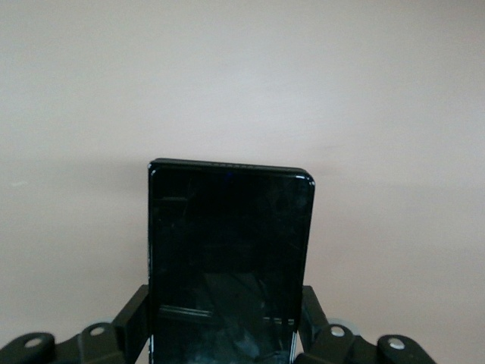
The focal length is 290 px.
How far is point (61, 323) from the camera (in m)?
0.302
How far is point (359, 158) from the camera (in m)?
0.288
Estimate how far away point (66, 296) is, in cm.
29.7
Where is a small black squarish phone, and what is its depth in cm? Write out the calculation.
Location: (229, 224)
Endpoints: (148, 261), (305, 261)
Span in pixels = 305 - 148 = 157 px
Physical span ≈ 7.0 cm
Depth = focal length · physical span / span in pixels = 290 · 7.0 / 157 = 12.9 cm
